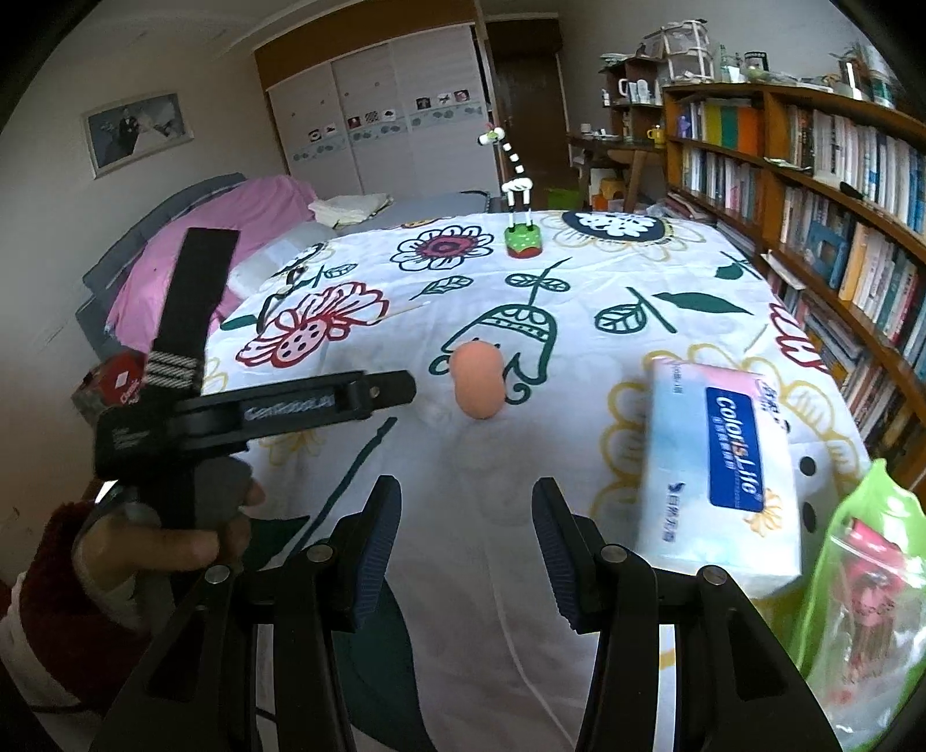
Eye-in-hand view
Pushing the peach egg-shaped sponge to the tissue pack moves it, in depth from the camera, closer
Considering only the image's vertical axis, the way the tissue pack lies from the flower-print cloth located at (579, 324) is down.
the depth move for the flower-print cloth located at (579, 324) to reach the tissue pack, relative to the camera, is closer
